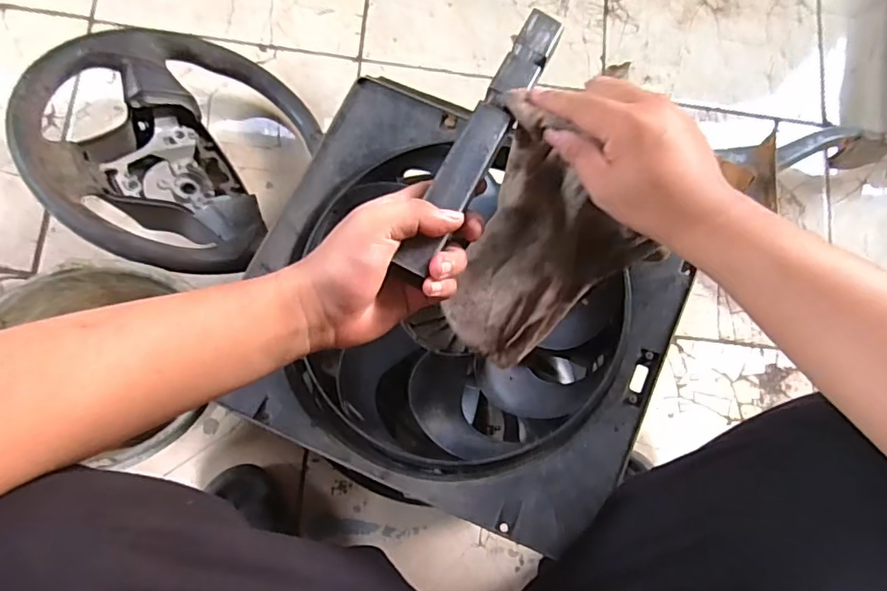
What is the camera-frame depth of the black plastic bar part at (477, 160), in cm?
40.5
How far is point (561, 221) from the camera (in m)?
0.405
